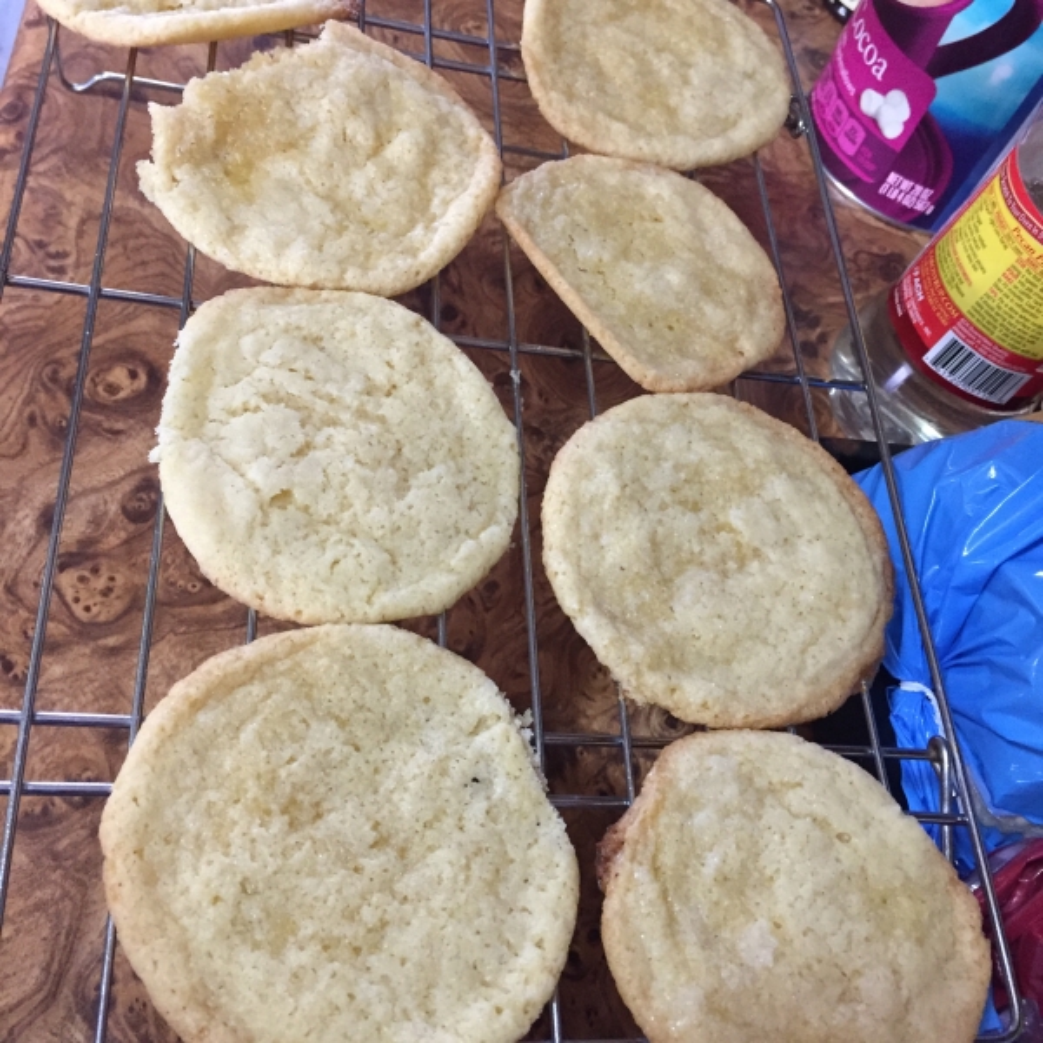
Query: What would you say the width of the round golden cookie at (334, 458) is?
Result: Probably around 8.3 cm.
